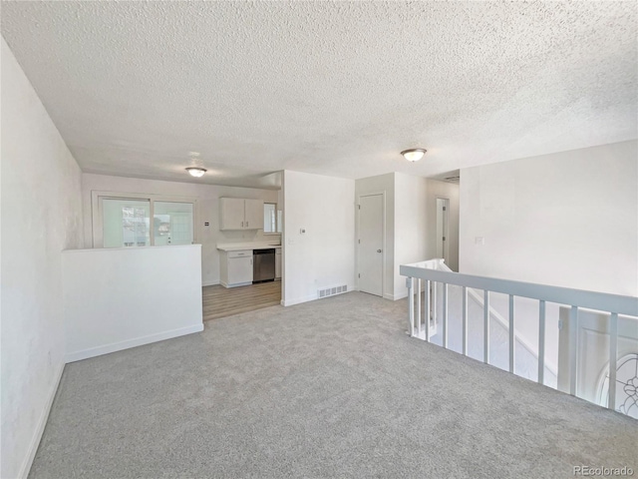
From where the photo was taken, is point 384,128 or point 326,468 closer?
point 326,468

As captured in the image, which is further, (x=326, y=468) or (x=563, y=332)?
(x=563, y=332)

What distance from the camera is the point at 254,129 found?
2.75 meters

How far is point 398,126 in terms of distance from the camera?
267 centimetres

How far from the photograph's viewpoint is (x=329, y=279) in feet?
17.7

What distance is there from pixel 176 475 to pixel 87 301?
2.33 metres

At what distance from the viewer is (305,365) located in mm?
2670

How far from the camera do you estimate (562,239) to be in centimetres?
364

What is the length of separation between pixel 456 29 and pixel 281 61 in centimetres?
98

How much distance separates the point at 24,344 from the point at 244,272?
474 cm

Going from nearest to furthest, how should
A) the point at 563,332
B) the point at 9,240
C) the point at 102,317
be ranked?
1. the point at 9,240
2. the point at 563,332
3. the point at 102,317

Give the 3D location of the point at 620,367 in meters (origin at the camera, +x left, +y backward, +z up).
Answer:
(-2.68, -2.32, -1.14)

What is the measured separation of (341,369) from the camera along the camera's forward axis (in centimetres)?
259

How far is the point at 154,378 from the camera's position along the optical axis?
2.47m

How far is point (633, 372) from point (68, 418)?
4.69 meters

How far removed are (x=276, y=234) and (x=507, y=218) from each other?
546 centimetres

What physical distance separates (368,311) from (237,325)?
2.07m

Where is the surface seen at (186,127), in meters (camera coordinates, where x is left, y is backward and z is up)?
(1.35, -2.68, 1.15)

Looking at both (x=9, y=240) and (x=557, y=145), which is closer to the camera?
(x=9, y=240)

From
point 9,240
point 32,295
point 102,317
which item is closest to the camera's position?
point 9,240

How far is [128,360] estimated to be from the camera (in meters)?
2.81

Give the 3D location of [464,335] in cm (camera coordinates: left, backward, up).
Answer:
(-158, -284, -105)

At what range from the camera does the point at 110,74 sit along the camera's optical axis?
173 cm
